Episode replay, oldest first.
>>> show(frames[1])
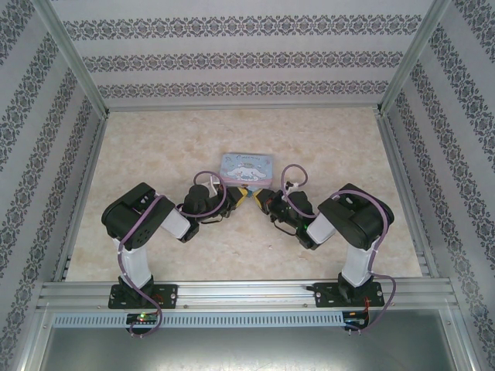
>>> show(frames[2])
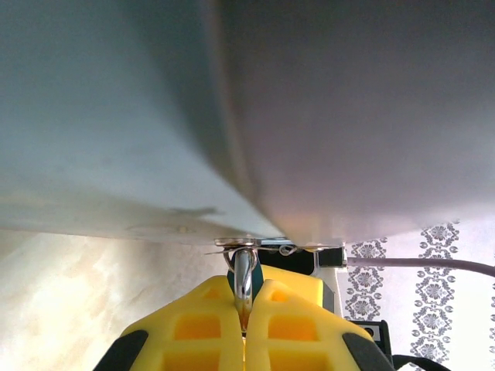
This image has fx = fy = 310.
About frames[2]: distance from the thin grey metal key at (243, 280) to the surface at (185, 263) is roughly 5.7 inches
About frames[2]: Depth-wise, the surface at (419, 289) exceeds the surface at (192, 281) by 15.3 inches.
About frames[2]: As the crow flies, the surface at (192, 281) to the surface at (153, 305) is 2.3 inches.
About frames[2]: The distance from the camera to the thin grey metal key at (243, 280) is 3.1 inches.
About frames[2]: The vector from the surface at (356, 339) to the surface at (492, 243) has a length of 28.4 inches.
